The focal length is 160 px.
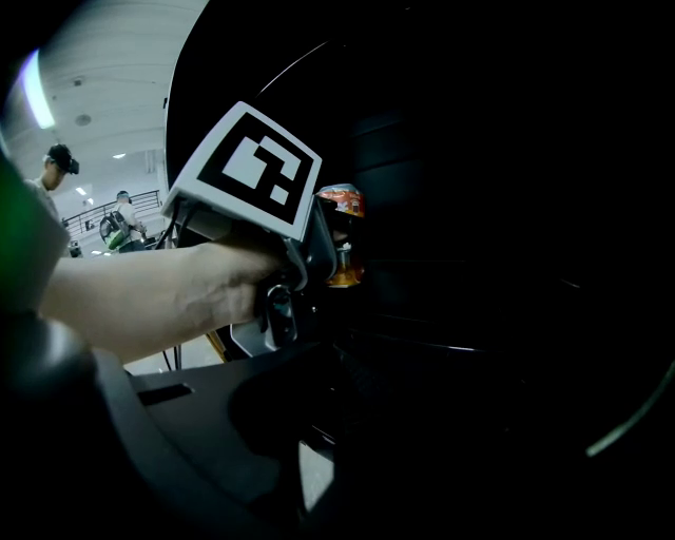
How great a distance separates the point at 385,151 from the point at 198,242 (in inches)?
13.64

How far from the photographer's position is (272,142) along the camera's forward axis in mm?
86

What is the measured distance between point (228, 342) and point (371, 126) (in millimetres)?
462

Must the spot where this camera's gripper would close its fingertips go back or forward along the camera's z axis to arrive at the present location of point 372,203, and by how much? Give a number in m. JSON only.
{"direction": "forward", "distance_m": 0.210}

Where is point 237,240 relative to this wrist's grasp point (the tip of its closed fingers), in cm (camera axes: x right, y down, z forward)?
(-6.9, -7.3, 0.4)

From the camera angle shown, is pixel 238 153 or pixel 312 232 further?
pixel 312 232

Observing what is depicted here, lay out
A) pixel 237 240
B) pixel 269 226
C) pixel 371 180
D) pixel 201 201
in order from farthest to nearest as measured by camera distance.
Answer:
pixel 371 180, pixel 237 240, pixel 269 226, pixel 201 201

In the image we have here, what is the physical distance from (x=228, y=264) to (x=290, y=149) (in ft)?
0.31

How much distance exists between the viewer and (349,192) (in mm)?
165

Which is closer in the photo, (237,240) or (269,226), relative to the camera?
(269,226)

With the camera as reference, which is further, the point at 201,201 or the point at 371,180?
the point at 371,180

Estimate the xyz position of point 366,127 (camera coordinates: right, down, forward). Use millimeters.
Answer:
(62, -291, 264)

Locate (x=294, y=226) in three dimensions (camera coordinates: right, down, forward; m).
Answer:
(-0.027, -0.027, 0.099)

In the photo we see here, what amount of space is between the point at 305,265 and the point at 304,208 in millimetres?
39

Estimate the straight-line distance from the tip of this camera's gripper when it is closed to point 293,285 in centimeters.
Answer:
4.8

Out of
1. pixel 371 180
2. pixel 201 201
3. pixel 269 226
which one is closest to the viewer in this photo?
pixel 201 201

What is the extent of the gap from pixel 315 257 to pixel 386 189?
0.26 m

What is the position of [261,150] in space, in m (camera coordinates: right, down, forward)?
(-0.047, -0.073, 0.081)

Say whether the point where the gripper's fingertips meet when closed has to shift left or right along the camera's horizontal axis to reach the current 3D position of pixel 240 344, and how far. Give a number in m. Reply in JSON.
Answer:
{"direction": "left", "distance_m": 0.086}

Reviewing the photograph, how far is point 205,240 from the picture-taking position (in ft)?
0.54

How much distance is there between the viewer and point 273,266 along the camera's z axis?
4.77 inches

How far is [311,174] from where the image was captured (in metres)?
0.11

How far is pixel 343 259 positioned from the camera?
0.17 metres

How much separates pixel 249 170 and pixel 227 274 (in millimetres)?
74

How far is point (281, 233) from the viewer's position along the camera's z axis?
0.309 feet

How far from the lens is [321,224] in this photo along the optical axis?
0.11 m

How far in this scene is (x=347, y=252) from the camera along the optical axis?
0.14m
